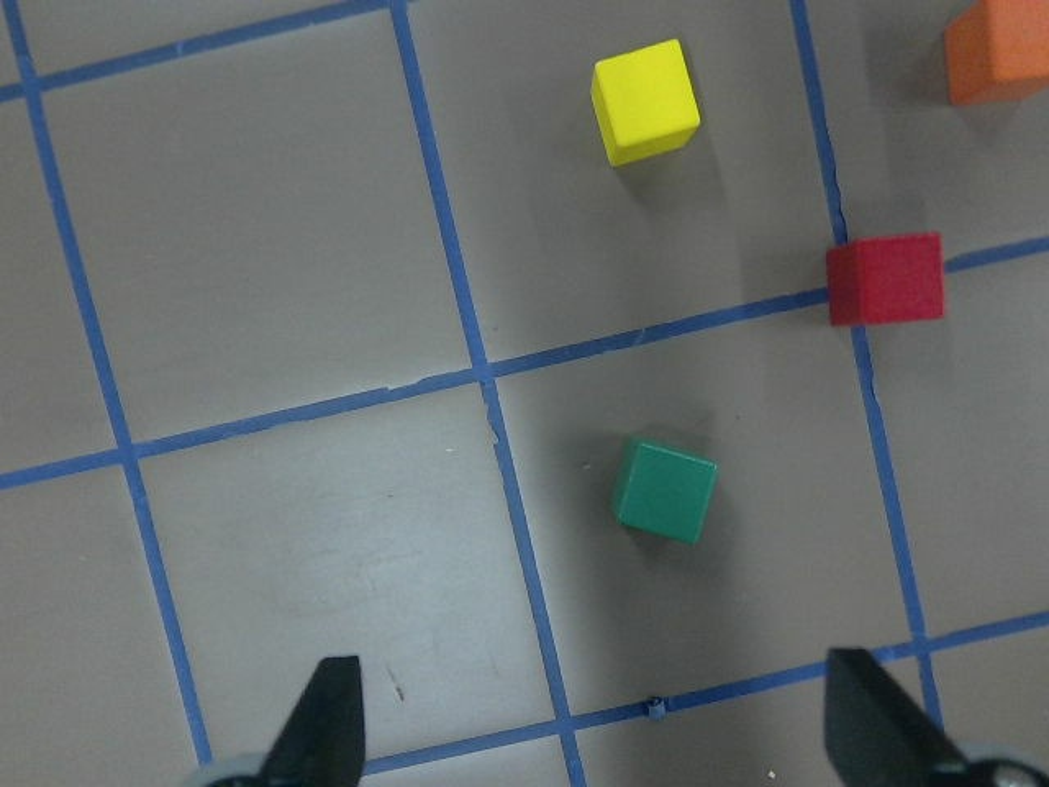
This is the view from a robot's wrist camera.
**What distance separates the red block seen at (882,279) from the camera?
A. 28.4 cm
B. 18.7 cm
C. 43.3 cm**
C

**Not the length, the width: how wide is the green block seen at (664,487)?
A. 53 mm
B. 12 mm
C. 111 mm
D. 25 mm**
A

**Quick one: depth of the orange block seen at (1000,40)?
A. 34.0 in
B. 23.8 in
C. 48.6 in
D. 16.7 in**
D

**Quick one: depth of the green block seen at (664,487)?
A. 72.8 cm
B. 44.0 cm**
B

